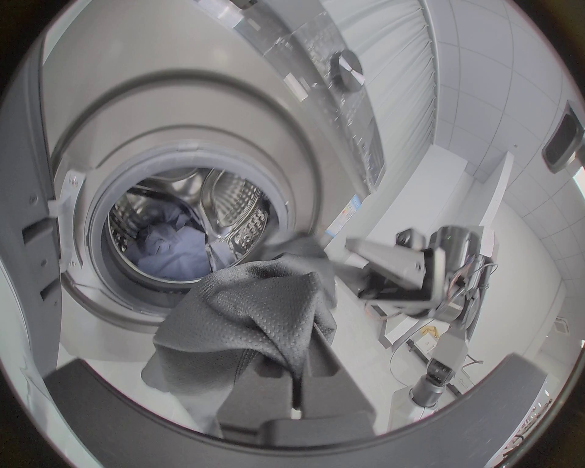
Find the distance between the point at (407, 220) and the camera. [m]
Looks like 2.082 meters.
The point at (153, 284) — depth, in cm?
I'd say 24.9 centimeters.
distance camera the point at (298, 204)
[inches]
That's 10.7 inches.
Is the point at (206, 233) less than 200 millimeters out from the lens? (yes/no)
No
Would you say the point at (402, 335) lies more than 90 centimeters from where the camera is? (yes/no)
Yes
